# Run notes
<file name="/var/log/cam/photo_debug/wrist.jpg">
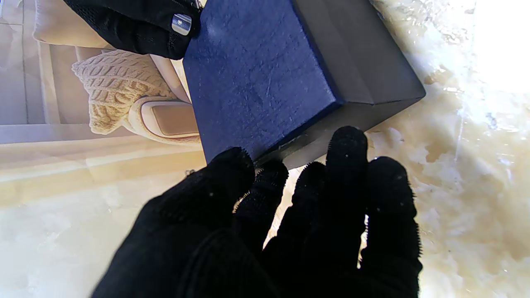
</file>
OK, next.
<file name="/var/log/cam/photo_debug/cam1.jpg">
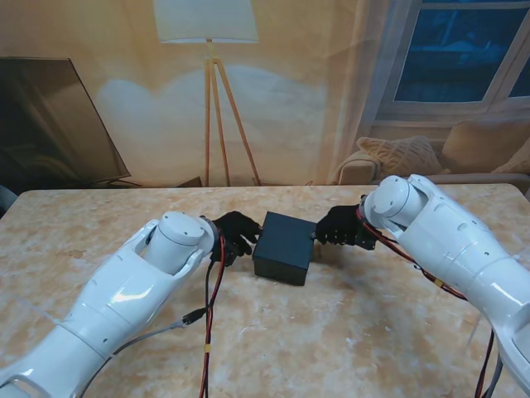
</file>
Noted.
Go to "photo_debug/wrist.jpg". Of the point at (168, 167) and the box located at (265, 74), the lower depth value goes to the box located at (265, 74).
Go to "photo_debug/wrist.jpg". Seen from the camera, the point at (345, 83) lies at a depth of 4 inches.
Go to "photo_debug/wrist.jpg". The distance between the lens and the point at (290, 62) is 4 inches.
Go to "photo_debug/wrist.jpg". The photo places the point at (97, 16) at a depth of 7 inches.
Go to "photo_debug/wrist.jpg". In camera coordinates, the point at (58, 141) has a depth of 14 inches.
